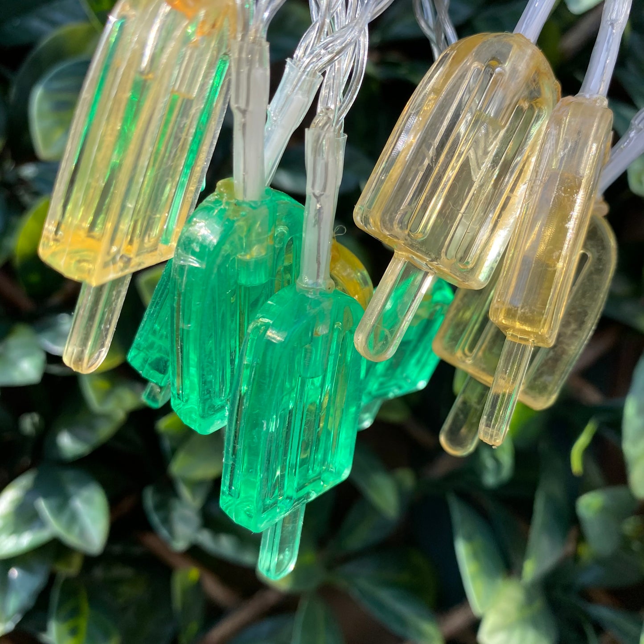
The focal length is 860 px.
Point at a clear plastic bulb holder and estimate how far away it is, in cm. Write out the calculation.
Location: (454, 175)
Edges: (370, 358), (519, 33)
Size in the image = √((519 - 370)² + (358 - 33)²) = 358 px
Actual size ≈ 5.5 cm
Distance = focal length · actual size / size in the image = 860 · 5.5 / 358 = 13.2 cm
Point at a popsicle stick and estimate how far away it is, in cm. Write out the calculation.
Location: (391, 308)
Edges: (367, 358), (413, 264)
Size in the image = √((413 - 367)² + (358 - 264)²) = 105 px
Actual size ≈ 1.7 cm
Distance = focal length · actual size / size in the image = 860 · 1.7 / 105 = 13.9 cm
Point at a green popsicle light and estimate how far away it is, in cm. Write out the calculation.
Location: (297, 380)
Edges: (268, 576), (330, 119)
Size in the image = √((330 - 268)² + (576 - 119)²) = 461 px
Actual size ≈ 7.6 cm
Distance = focal length · actual size / size in the image = 860 · 7.6 / 461 = 14.2 cm
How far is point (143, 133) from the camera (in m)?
0.131
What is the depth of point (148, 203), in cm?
13.6
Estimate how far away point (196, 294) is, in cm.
14.1
